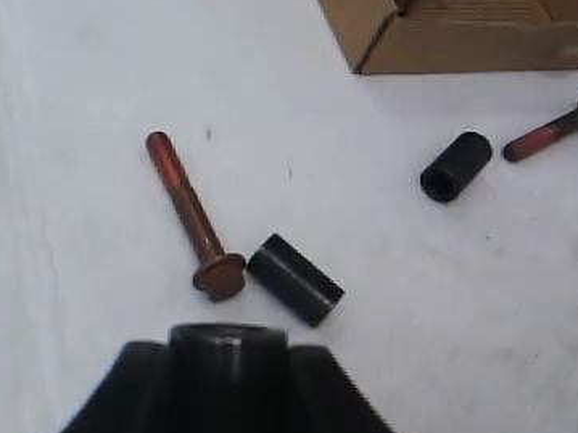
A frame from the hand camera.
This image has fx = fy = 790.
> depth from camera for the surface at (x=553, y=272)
The surface at (x=553, y=272) sits about 35.4 centimetres away.
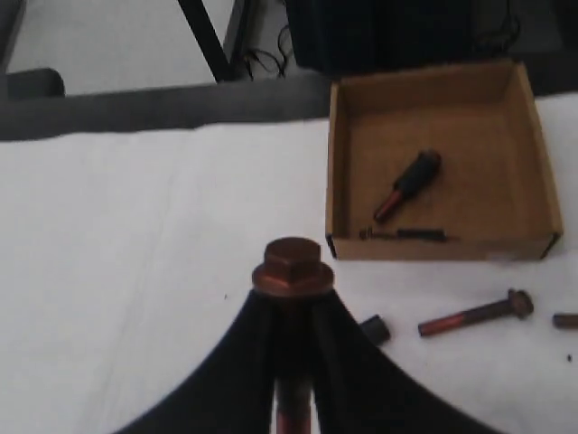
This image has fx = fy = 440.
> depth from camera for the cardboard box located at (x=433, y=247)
The cardboard box located at (x=433, y=247) sits about 29.2 centimetres away.
